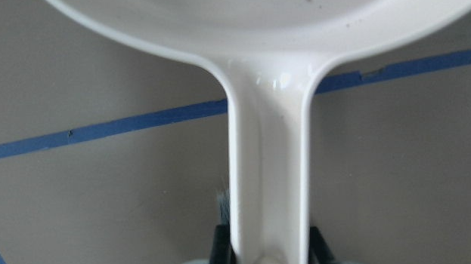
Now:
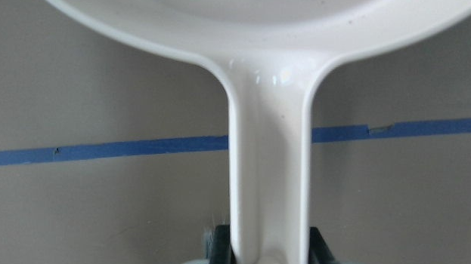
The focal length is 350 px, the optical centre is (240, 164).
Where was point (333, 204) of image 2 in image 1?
[336, 154]
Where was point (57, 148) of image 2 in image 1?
[71, 131]
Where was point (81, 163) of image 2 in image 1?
[94, 142]
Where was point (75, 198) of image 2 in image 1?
[93, 177]
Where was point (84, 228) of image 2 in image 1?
[105, 205]
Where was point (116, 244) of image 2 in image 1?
[137, 217]
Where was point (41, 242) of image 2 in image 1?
[68, 223]
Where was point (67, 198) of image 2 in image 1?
[86, 177]
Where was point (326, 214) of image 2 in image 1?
[331, 165]
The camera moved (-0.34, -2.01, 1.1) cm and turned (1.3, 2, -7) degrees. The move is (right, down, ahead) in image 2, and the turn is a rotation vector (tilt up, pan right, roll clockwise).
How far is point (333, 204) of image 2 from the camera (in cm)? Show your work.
Same point in image 1: (336, 154)
Lens distortion: small
With the camera's turn undone = (336, 154) rotated by (-1.3, -2, 7) degrees = (323, 173)
Shift in y = 173 - 204 = -31 px
Pixels from centre = 173 - 164 = 9 px
Depth = (focal length × move down - pixels from centre × move ahead) / shift = (350 × (-2.01) - 9 × 1.1) / (-31) = (-703.5 - 9.9) / (-31) = -713.4 / (-31) = 23.0 cm
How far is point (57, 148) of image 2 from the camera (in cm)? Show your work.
Same point in image 1: (71, 131)
Lens distortion: small
With the camera's turn undone = (71, 131) rotated by (-1.3, -2, 7) degrees = (61, 117)
Shift in y = 117 - 148 = -31 px
Pixels from centre = 117 - 164 = -47 px
Depth = (focal length × move down - pixels from centre × move ahead) / shift = (350 × (-2.01) - (-47) × 1.1) / (-31) = (-703.5 - (-51.7)) / (-31) = -651.8 / (-31) = 21.0 cm
